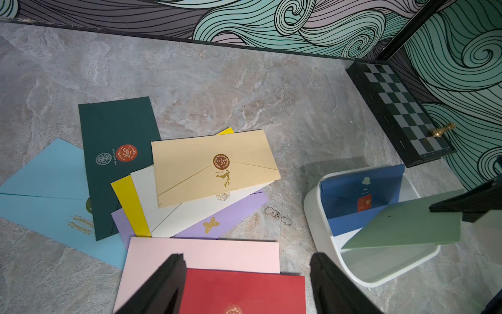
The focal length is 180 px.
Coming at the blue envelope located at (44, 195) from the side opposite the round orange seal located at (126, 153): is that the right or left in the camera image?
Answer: left
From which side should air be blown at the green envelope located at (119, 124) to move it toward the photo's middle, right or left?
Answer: left
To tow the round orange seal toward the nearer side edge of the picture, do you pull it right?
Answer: no
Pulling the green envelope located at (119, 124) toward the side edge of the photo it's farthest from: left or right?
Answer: right
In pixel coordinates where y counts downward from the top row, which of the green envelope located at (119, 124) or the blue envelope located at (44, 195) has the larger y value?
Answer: the blue envelope
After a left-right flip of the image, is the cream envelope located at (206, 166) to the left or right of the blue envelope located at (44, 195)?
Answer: left
